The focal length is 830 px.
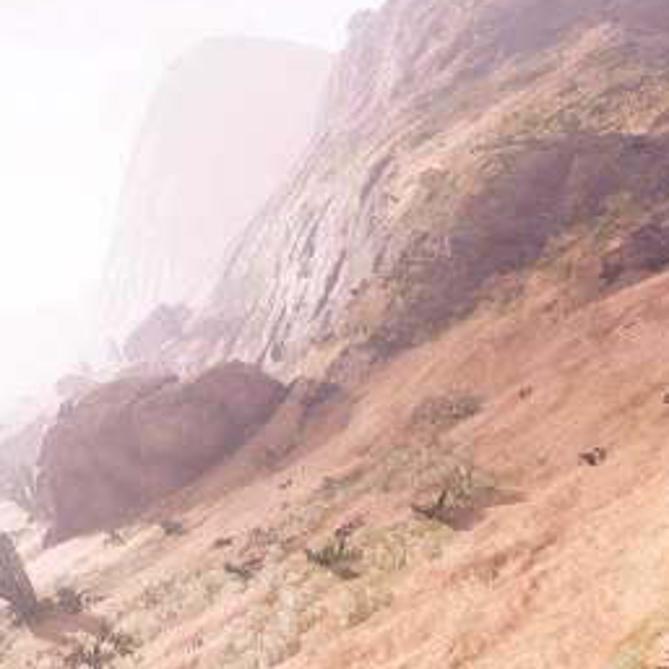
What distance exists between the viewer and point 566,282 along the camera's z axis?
28.0 meters

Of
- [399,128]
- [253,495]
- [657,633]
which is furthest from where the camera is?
[399,128]

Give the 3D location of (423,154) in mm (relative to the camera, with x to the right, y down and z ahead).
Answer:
(4407, -9689, 44698)

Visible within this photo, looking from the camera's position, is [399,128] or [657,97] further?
[399,128]

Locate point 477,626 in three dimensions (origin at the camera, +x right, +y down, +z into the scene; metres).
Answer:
(1.71, 3.69, 12.07)

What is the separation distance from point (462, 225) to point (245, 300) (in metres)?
36.6

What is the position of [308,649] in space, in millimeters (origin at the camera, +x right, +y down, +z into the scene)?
(-544, 4672, 13596)

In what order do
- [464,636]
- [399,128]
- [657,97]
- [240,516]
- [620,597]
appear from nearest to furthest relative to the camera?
1. [620,597]
2. [464,636]
3. [240,516]
4. [657,97]
5. [399,128]

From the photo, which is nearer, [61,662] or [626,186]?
[61,662]

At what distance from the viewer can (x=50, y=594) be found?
81.1 ft

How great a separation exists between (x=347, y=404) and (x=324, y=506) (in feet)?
26.9

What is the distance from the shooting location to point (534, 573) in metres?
12.7

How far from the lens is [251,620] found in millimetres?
15570

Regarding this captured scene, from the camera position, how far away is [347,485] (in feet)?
69.8

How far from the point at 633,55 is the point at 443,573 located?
116 feet

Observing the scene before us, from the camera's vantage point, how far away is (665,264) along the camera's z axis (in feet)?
89.6

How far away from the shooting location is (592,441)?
16591 mm

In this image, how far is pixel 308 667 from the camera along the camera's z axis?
13097mm

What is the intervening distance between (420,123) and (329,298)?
11824mm

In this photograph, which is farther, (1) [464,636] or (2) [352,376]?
(2) [352,376]

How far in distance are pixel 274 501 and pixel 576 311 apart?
1039cm

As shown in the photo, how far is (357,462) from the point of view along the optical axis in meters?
23.0

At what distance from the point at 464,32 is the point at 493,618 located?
55.3 meters
